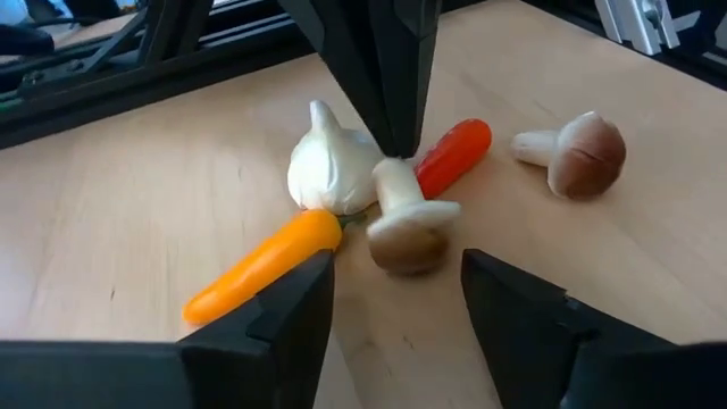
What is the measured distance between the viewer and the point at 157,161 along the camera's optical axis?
0.17m

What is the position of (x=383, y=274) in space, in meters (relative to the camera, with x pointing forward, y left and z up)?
(0.115, -0.005, -0.021)

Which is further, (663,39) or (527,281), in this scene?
(663,39)

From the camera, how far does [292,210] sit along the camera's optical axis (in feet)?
0.46

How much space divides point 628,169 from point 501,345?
0.299 ft

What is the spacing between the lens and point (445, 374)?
93 millimetres

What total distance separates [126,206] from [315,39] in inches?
4.48

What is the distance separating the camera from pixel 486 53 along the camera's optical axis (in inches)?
7.85

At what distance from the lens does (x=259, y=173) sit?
0.16 metres

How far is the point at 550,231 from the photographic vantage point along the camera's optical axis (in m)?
0.12

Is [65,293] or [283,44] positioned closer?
[65,293]

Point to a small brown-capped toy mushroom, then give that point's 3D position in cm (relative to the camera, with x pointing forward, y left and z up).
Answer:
[404, 222], at (10.2, -1.1, -0.4)

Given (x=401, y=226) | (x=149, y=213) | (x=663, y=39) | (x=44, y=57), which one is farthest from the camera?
(x=44, y=57)

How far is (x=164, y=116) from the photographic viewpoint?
19.8cm

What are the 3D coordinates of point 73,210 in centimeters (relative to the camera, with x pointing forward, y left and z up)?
(15.6, 12.5, -0.1)

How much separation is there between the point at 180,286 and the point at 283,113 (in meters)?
0.10

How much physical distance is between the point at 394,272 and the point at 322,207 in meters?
0.03

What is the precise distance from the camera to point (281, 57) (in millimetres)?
221
